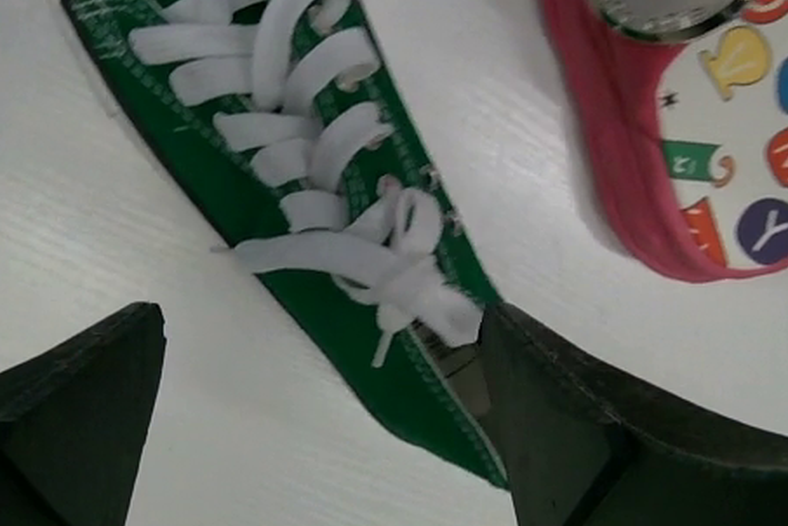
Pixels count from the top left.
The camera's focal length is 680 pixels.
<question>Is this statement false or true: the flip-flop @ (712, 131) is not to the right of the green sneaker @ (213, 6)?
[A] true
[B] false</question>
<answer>B</answer>
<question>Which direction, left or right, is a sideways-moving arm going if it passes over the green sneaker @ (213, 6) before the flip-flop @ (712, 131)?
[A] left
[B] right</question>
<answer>B</answer>
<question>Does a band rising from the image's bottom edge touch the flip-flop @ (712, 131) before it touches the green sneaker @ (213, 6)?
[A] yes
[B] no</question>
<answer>A</answer>
